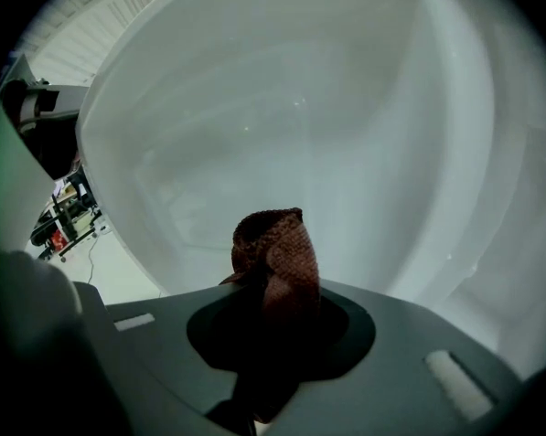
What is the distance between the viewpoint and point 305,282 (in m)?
0.068

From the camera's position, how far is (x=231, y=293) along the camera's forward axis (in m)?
0.071

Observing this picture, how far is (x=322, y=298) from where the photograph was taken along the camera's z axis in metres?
0.068

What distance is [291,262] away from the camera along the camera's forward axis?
0.071m

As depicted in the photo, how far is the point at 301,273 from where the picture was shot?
0.226 ft

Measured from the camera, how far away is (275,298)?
2.81 inches

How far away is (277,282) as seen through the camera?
7.2cm
